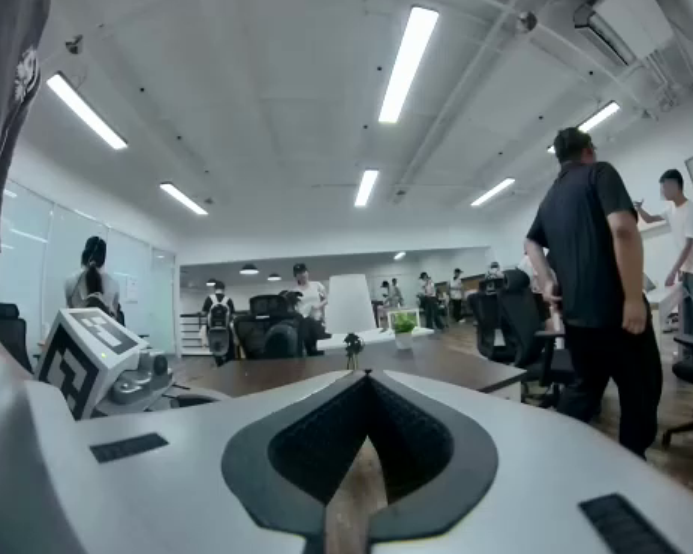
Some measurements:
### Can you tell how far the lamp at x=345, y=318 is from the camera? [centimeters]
64.7 centimeters or so.

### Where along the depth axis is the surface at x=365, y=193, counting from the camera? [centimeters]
351.8 centimeters.

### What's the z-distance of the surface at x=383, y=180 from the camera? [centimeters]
443.3 centimeters.

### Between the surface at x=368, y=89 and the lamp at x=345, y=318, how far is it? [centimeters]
That's roughly 292.5 centimeters.

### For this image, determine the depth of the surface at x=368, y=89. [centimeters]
About 225.4 centimeters.

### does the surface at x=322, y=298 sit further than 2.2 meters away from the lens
yes

